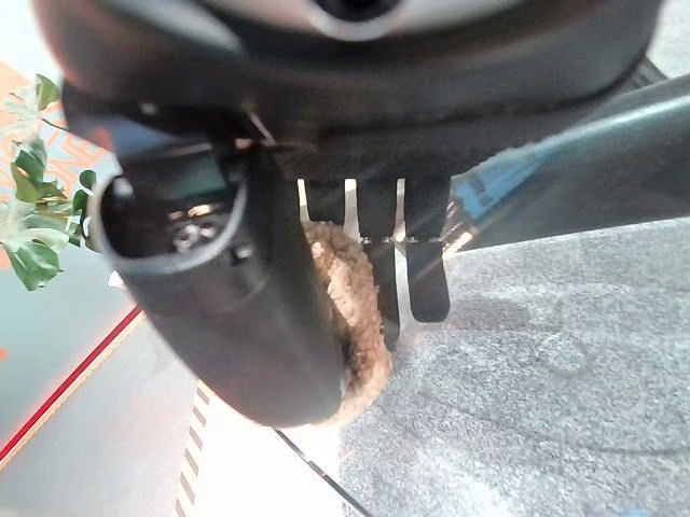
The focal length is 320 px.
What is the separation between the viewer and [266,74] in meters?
0.045

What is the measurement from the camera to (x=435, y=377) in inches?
19.97

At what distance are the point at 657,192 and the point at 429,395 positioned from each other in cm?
40.9

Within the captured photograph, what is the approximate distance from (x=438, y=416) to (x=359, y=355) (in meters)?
0.444

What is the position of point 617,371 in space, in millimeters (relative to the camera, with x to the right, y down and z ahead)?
(320, 123, 379)

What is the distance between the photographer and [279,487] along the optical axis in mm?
586

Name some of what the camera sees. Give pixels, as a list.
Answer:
- cloth (358,323)

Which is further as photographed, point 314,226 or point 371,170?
point 314,226

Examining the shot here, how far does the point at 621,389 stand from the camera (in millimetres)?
367

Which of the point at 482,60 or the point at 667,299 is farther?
the point at 667,299

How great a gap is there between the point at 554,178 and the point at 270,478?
674 mm

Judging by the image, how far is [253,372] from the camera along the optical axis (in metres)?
0.069

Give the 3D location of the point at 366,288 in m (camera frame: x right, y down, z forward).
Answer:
(0.006, 0.006, 0.093)

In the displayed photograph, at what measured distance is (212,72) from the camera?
49 mm

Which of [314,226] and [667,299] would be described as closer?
[314,226]

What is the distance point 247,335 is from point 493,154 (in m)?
0.058

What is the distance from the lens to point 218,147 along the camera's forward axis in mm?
51

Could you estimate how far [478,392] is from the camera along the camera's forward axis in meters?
0.457
